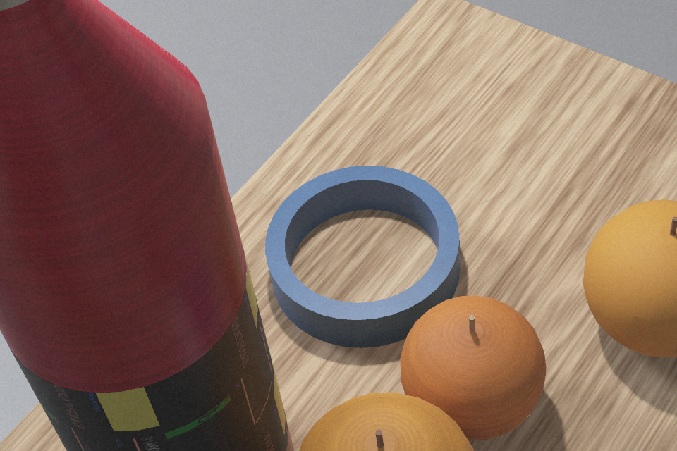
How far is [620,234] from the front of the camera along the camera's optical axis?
543mm

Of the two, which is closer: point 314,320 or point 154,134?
point 154,134

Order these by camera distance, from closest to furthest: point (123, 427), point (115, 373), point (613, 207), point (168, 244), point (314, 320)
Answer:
point (168, 244) → point (115, 373) → point (123, 427) → point (314, 320) → point (613, 207)

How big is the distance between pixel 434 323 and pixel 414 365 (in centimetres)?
2.0

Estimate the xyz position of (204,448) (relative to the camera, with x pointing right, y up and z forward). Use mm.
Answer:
(-49, -81, 447)

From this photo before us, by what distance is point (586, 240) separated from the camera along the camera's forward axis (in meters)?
0.618

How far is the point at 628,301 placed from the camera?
533mm

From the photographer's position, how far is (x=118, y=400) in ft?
1.340

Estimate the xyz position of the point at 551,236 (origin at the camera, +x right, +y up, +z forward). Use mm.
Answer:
(108, -6, 622)

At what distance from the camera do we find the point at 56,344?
1.259ft

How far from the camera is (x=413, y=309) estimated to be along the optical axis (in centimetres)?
57.6

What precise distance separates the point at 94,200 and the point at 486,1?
1577mm

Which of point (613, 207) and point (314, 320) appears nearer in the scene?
point (314, 320)

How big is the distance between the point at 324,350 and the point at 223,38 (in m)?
1.322

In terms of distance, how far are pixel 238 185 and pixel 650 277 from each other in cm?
117.8

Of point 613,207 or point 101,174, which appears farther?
point 613,207

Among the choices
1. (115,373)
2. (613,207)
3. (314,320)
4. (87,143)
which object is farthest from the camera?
(613,207)

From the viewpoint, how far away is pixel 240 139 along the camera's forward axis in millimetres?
1725

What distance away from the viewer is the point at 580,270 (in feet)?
1.991

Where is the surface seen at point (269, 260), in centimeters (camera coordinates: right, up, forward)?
(-3.3, -1.7, 59.8)

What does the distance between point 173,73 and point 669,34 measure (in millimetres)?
1525

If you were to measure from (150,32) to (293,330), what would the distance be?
1353mm

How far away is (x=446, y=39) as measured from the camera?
71.8 cm
